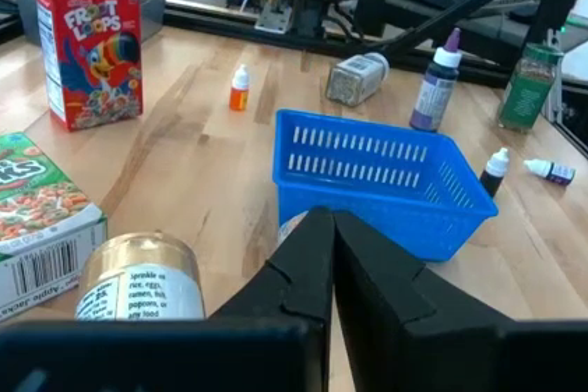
est. length of the spice jar located at (532, 78) (centimetres): 12.0
the green cereal carton distance from lens (centimetres): 25.8
the spice jar located at (532, 78) observed depth (centimetres): 59.3
direct distance the spice jar located at (532, 78)–the green cereal carton located at (4, 219) (centimetres): 60.4
the spice jar located at (532, 78) est. width (centimetres): 5.0
